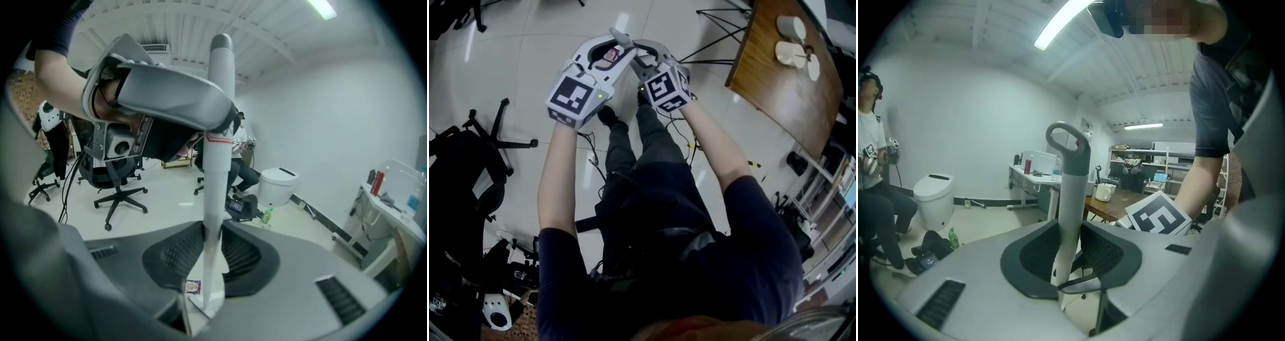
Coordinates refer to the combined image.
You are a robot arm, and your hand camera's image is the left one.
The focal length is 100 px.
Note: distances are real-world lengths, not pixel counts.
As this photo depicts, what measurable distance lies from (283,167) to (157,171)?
8.372ft

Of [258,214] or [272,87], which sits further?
[272,87]

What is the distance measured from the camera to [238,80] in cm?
263.6

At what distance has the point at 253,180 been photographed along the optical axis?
4.255ft

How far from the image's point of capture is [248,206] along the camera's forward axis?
78.9 centimetres

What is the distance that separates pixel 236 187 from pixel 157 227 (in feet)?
4.127

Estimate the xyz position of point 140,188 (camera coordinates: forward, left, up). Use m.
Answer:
(1.093, 0.925, -0.255)

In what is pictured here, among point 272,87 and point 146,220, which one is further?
point 272,87

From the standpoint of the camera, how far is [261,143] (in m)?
2.368

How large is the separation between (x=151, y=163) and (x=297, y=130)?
3171 millimetres

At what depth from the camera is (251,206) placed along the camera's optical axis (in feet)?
2.552

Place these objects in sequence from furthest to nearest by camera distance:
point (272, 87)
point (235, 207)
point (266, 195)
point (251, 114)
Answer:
point (251, 114)
point (272, 87)
point (266, 195)
point (235, 207)

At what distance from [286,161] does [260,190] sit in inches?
36.46

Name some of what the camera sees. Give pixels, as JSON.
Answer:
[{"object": "pale pole", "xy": [217, 133]}]

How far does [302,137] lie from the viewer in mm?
1366

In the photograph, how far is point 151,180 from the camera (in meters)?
1.570

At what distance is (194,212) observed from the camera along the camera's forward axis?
1096mm

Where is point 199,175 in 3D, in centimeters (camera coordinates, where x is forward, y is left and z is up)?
(205.6, 28.4, -14.1)
